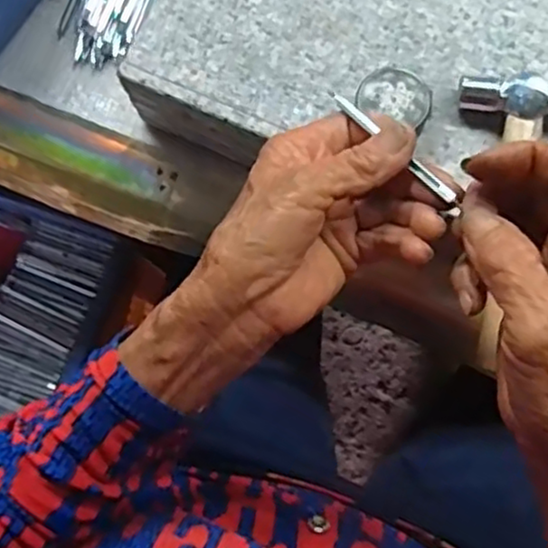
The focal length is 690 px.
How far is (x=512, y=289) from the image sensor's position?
24.0cm

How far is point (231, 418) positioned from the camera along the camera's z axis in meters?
0.502

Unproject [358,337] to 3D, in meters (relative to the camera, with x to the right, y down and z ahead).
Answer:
(0.118, 0.089, 0.980)

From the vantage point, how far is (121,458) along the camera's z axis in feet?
1.015

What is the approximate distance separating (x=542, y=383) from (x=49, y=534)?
220 mm

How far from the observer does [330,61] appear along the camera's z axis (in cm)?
38.3

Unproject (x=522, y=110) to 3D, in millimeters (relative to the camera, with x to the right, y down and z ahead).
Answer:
(127, -84, 354)

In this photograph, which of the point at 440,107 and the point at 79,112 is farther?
the point at 79,112

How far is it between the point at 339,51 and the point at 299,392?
25.4 cm

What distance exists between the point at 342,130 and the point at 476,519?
0.953 ft

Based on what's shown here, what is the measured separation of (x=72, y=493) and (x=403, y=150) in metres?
0.209

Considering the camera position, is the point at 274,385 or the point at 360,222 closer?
the point at 360,222

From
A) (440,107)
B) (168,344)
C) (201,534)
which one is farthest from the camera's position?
(440,107)

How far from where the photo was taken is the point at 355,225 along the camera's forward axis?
313mm

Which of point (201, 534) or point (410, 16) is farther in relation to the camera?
point (410, 16)

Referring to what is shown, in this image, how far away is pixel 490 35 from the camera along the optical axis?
38.0 centimetres

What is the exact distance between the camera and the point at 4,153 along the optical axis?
0.518 m

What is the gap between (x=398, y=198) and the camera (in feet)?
0.983

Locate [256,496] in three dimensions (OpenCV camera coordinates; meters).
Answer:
(-0.010, 0.127, 0.402)

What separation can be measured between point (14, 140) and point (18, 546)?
0.288 m

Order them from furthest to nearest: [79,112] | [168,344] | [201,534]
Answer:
1. [79,112]
2. [201,534]
3. [168,344]

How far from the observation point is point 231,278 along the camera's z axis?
0.905ft

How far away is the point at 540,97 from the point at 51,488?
0.299m
